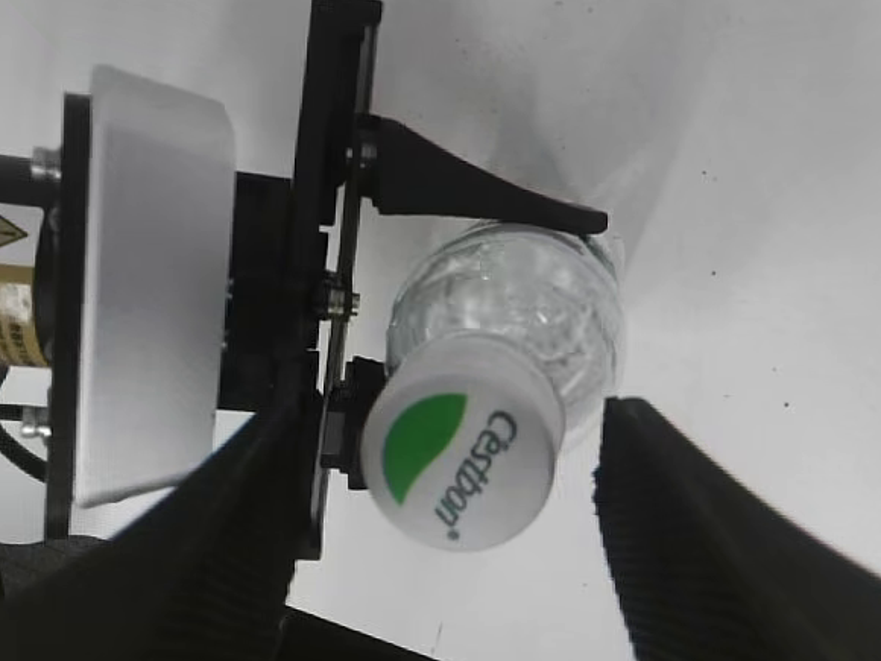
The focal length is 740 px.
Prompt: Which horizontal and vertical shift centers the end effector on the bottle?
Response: 0.9 centimetres right and 1.2 centimetres up

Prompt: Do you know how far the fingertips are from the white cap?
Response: 0.5 centimetres

